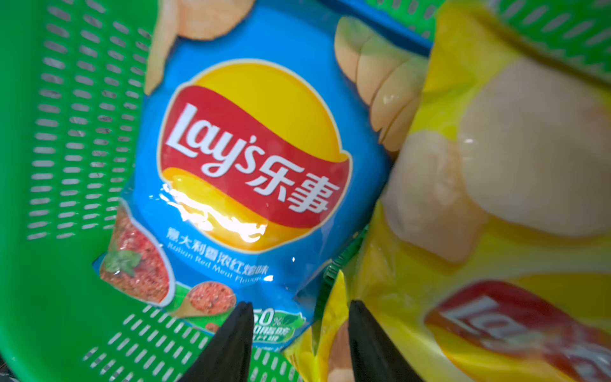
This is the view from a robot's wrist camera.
Need depth of pixel (49,259) from the camera. In centimeters, please. Digits only.
Answer:
13.1
Pixel (279,72) — depth, in centimeters? Digits only.
Answer:
8.3
From the camera, how far is pixel (338,173), in centimeters? Digits only.
Answer:
9.2
How far from the camera would you say pixel (337,221) is, in centimeters? Digits only.
Answer:
10.1
